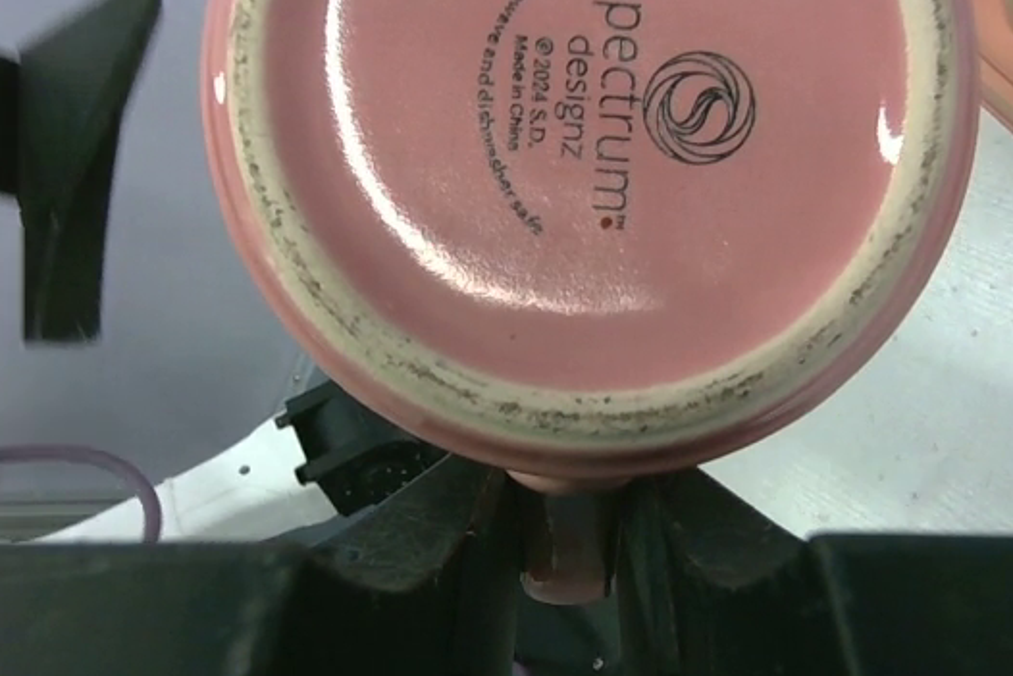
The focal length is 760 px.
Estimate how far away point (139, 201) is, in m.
0.635
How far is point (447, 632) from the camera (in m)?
0.061
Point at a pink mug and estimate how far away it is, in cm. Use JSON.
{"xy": [592, 147], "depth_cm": 7.9}
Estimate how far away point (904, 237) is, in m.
0.079
